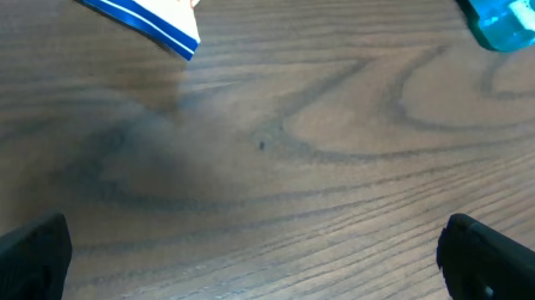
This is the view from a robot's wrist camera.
<question>With respect to the gripper, is the blue mouthwash bottle located on the left or on the right?</question>
<answer>Right.</answer>
<question>Depth reading at the blue mouthwash bottle?</question>
<answer>29.8 centimetres.</answer>
